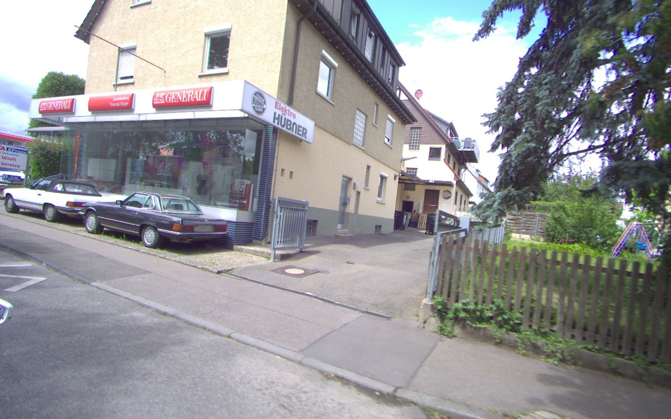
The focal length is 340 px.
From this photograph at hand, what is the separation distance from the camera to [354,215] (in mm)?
15597

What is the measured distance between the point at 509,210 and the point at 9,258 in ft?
29.9

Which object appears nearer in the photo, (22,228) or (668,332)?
(668,332)

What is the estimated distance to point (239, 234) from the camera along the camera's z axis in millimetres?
9658

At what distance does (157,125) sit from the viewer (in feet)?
38.5

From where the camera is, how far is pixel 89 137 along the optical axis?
14.6 meters

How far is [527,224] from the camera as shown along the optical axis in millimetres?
24881

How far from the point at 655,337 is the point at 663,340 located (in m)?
0.08

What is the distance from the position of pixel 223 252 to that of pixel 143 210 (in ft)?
7.13

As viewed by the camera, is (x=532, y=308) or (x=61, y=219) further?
(x=61, y=219)

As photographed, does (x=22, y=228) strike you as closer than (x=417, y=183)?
Yes

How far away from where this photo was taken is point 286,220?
28.5 feet

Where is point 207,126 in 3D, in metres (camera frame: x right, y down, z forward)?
(-4.10, -2.81, 10.87)

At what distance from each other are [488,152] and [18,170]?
25.0m

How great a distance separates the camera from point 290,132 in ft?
33.4

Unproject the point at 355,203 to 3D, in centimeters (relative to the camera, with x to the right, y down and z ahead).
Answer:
(84, -70, 1579)

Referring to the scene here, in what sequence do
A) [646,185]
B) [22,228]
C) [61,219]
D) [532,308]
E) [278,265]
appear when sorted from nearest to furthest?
1. [646,185]
2. [532,308]
3. [278,265]
4. [22,228]
5. [61,219]

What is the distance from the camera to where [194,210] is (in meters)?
9.32

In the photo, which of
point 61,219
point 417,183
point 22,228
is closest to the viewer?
point 22,228

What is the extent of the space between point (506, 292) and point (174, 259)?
641cm

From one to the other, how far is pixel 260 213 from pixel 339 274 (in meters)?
3.60

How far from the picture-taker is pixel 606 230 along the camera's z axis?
2270cm

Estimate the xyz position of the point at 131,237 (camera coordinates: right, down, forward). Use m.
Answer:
(-5.80, 0.51, 9.75)
